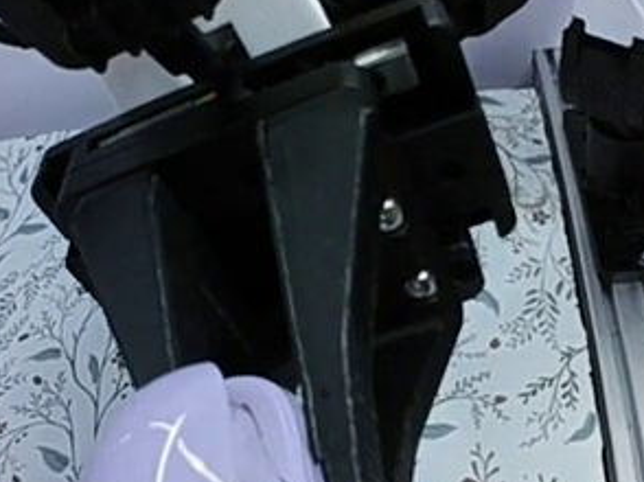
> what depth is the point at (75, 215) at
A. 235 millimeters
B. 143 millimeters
B
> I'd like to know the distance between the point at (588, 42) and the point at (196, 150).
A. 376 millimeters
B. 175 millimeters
A
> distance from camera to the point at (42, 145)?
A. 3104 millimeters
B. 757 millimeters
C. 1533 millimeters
B
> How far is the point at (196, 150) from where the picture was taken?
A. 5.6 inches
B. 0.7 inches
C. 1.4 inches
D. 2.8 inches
A
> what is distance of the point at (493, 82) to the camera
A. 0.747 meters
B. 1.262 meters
A
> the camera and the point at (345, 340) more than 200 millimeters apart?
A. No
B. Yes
A
